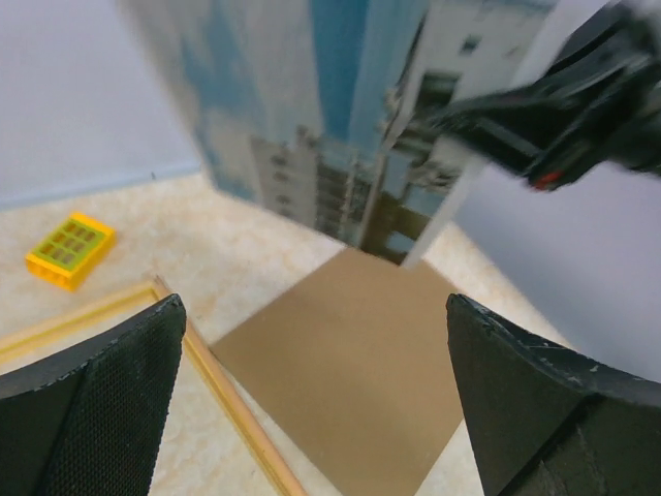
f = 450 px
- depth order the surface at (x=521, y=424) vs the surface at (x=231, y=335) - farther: The surface at (x=231, y=335)
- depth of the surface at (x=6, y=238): 58.1 cm
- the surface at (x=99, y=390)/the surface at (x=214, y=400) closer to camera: The surface at (x=99, y=390)
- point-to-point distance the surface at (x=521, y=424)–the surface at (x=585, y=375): 2.1 cm
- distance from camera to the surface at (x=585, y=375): 8.1 cm
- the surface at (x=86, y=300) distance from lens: 56.1 cm
